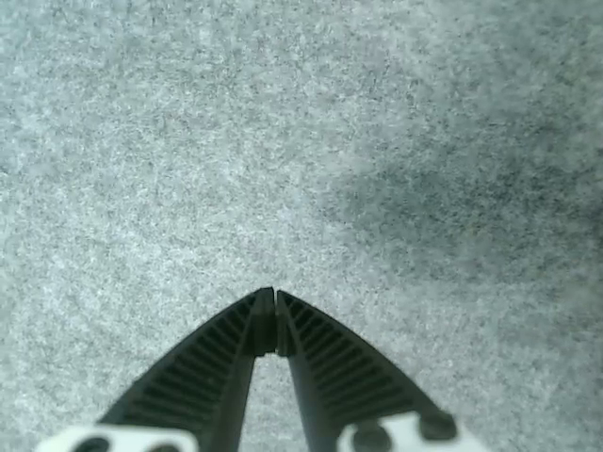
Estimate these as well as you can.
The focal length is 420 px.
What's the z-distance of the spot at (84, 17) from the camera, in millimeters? About 183 millimeters
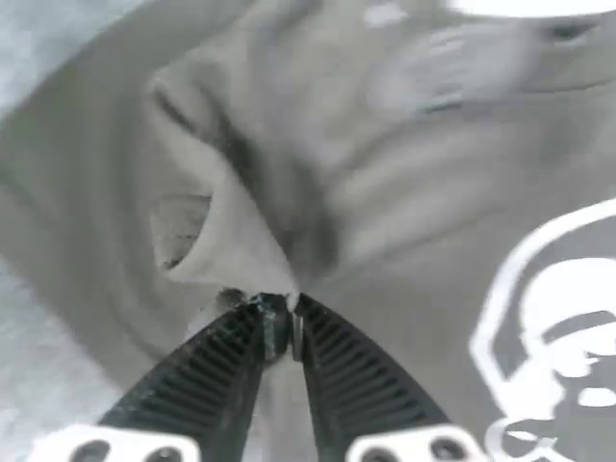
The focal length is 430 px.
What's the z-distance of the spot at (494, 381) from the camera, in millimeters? About 168 millimeters
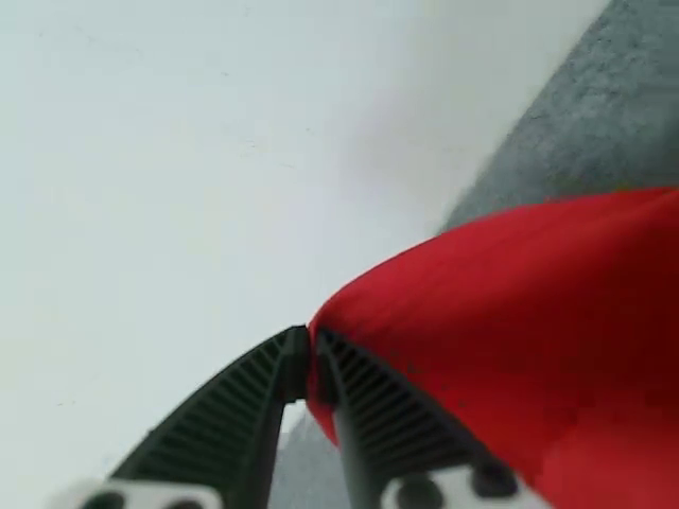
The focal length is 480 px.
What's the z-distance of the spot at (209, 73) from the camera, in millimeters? About 260 millimeters
